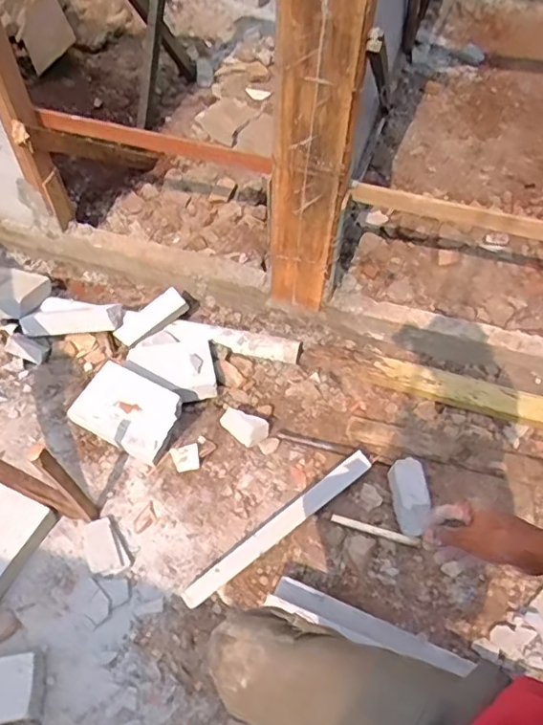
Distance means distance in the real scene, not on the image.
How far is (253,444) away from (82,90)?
187.5cm

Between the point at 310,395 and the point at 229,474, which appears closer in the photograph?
the point at 229,474

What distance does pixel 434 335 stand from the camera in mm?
1829

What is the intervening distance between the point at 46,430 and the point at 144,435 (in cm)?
35.4

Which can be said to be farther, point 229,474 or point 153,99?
point 153,99

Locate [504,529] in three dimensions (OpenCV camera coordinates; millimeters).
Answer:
(246, 176, 603)

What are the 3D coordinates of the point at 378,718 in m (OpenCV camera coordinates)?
(0.099, 0.332, 0.530)

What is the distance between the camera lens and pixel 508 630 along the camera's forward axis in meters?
1.350

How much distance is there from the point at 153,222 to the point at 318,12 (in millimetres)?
1169

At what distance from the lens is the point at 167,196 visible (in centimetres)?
226.6

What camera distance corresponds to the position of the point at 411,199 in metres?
1.534

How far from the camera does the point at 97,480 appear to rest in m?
1.568

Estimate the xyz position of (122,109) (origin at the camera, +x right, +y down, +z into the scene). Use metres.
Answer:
(-0.651, -1.108, 2.496)

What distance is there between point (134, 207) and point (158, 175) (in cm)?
18.9

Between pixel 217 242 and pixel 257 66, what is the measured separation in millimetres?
1083

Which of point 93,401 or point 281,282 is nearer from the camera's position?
point 93,401

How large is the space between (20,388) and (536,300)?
1.734 m

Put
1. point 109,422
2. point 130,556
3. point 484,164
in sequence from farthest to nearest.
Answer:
1. point 484,164
2. point 109,422
3. point 130,556

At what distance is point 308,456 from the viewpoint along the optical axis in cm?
161.7

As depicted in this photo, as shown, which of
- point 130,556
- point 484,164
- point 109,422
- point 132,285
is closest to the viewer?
point 130,556

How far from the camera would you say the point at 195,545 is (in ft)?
4.833

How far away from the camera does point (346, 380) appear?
5.922ft

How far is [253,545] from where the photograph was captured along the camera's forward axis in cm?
140.0
